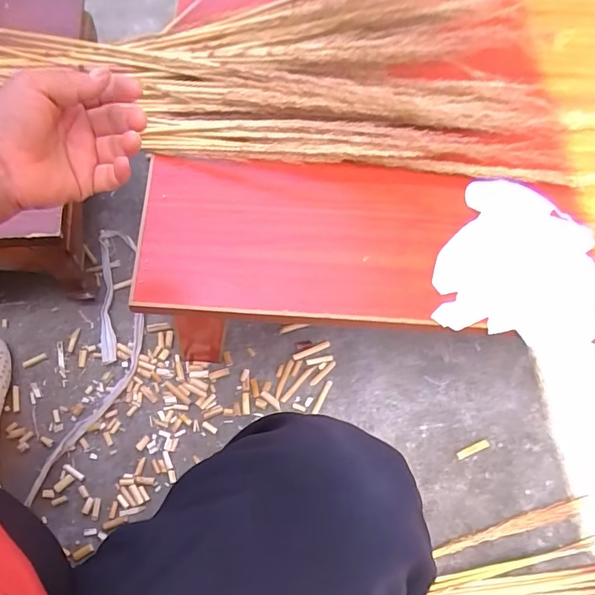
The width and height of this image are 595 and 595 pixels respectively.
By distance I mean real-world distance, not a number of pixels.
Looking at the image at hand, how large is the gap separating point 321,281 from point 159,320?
323 millimetres

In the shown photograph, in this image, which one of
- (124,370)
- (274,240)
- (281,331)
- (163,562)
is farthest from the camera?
(281,331)

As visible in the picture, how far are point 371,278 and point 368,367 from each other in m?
0.263

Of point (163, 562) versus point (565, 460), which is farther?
point (565, 460)

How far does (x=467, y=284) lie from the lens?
1.719 feet

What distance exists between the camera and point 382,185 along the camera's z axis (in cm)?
56.9

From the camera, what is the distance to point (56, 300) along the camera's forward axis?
717mm

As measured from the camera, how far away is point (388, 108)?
54.7 cm

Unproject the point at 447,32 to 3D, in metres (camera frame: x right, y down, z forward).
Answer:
(0.159, -0.288, 0.610)

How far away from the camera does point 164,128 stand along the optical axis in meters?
0.567

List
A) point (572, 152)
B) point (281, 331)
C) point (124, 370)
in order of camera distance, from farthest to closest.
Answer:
point (281, 331) > point (124, 370) > point (572, 152)

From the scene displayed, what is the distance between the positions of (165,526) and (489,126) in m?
0.519

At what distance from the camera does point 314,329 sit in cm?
75.5

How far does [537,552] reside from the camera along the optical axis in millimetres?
650

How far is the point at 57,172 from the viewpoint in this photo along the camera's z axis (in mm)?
335

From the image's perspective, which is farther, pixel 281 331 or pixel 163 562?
pixel 281 331

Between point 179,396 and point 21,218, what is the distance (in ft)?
1.051

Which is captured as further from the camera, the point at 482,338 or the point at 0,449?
the point at 482,338

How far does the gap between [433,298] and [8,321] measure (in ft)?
2.059

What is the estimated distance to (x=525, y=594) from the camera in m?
0.618

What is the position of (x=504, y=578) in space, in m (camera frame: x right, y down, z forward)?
(0.272, 0.375, 0.628)

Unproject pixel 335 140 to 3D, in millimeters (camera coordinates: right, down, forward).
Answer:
(36, -164, 553)

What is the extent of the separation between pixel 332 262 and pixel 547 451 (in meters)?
0.460
